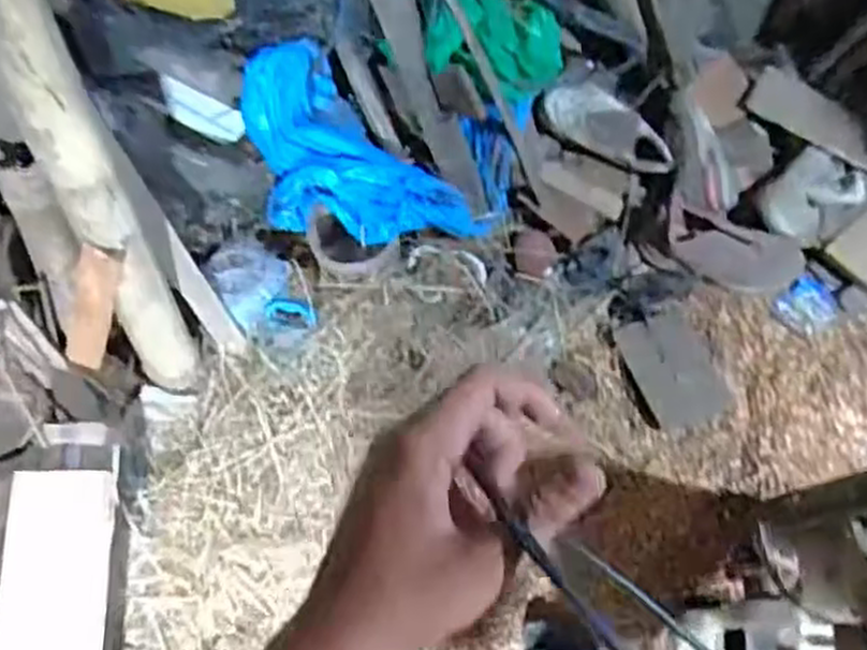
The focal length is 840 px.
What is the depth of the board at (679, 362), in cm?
133.7
